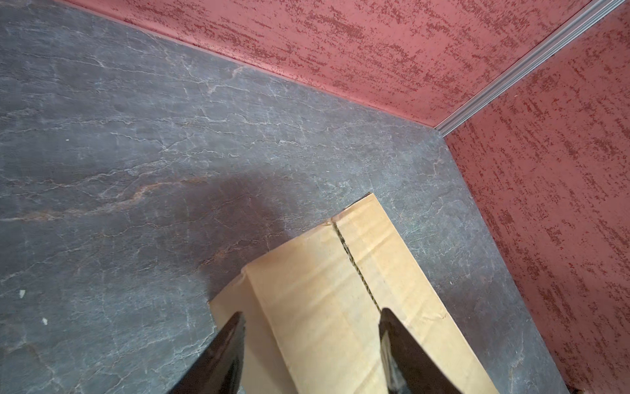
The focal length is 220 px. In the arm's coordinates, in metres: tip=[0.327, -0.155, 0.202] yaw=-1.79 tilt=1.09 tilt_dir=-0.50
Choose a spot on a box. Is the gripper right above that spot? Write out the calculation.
Box: pixel (311, 293)
Going straight down, the gripper lands at: (283, 327)
Gap right in the image ≈ 0.017 m
Gap up in the image ≈ 0.017 m
Image right, in the arm's axes = (cos(yaw), sin(yaw)) = (cos(-1.79), sin(-1.79)) = (-0.217, -0.976)
Image up, in the arm's axes = (-sin(yaw), cos(yaw)) = (0.976, -0.217)
Move = gap right × image right + gap up × image up = 0.017 × (-0.217, -0.976) + 0.017 × (0.976, -0.217) = (0.013, -0.020) m
New position = tip + move = (0.327, -0.155) + (0.013, -0.020) = (0.340, -0.175) m
Length of the move = √(0.013² + (-0.020)²) = 0.024 m
Lined up (within 0.02 m)? 0.024 ≥ 0.02, so no
